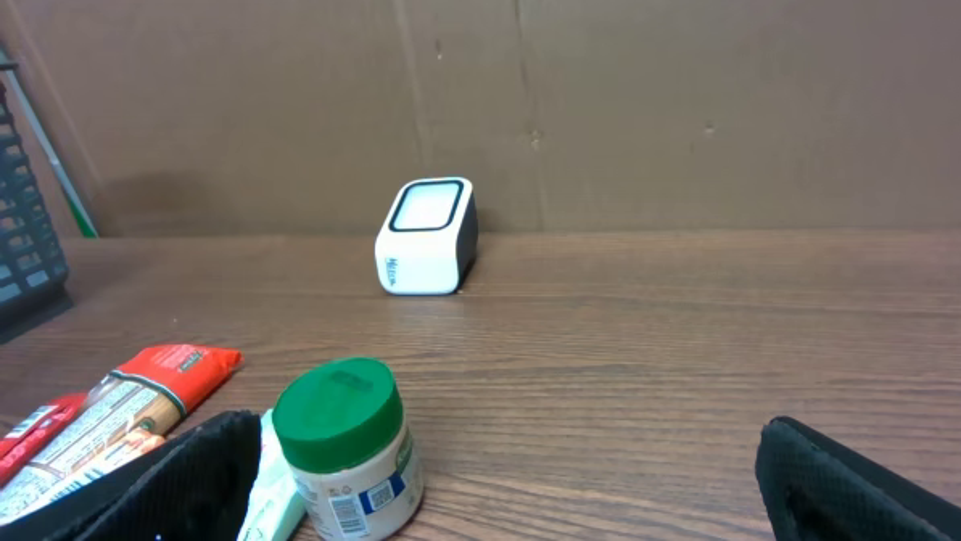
Suppose the jar leans over sideways onto the pasta package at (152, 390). Which side of the jar should be propped, left or right, camera's view?
Left

Which side edge of the image, right or left, would the pasta package reach if pushed sideways along the longest route out?
Right

Sorting items by how far they are from the camera, closest first, does the pasta package come after the jar?
Yes

If the gripper's shell got scuffed by the jar, which side, left or right in the camera's view, would the scuff least likely be on?
Right

